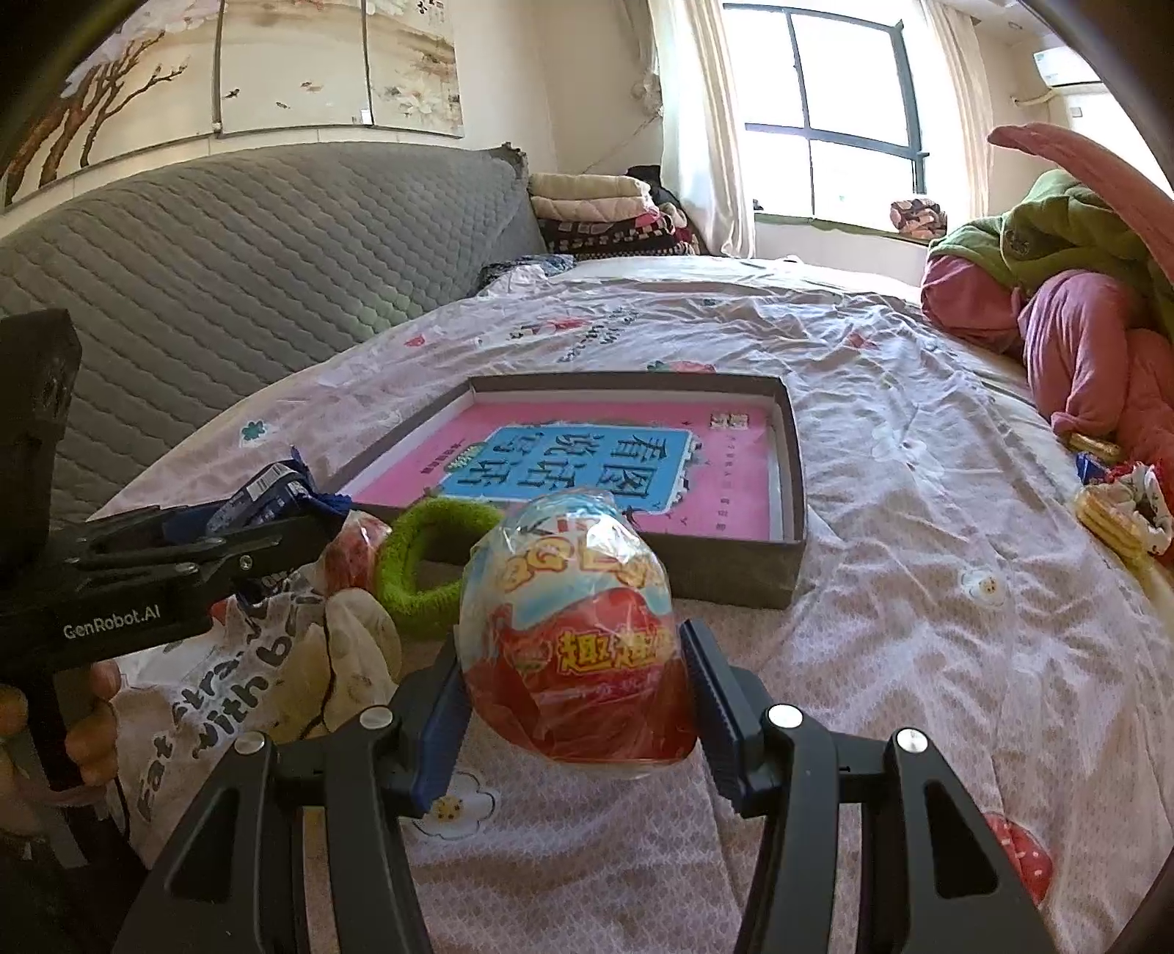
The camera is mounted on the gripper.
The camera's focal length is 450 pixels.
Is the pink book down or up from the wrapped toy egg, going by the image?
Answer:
up
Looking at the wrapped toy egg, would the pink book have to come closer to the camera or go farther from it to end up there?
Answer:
closer
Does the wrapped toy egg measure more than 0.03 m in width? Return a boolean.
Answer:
True
